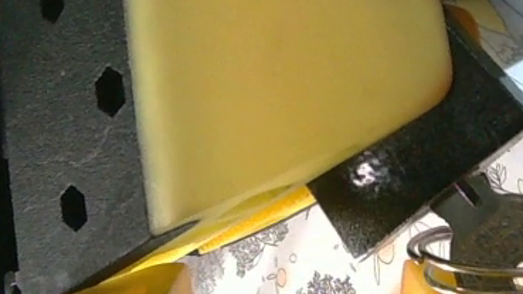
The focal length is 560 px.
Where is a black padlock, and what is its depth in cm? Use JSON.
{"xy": [427, 152], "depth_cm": 7.0}
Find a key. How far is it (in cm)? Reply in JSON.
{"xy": [513, 256], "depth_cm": 6.8}
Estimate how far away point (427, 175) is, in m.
0.07
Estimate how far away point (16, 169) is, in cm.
7.9
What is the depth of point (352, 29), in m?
0.06
